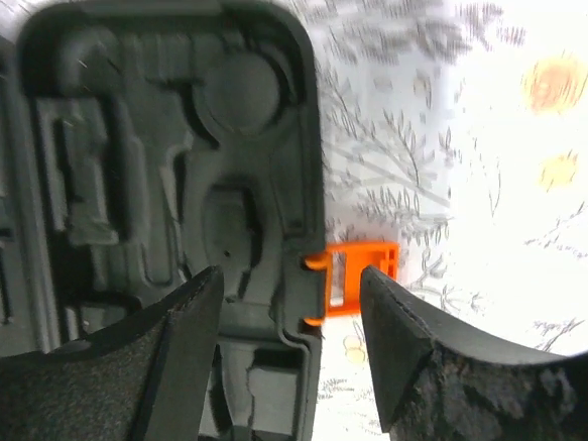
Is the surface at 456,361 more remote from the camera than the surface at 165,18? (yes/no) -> No.
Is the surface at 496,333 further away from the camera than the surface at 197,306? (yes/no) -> Yes.
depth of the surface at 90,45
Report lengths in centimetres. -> I'd say 20 cm.
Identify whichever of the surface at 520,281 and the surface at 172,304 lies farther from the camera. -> The surface at 520,281, it's more distant.
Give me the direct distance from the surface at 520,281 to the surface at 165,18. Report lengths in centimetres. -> I'd say 21 cm.
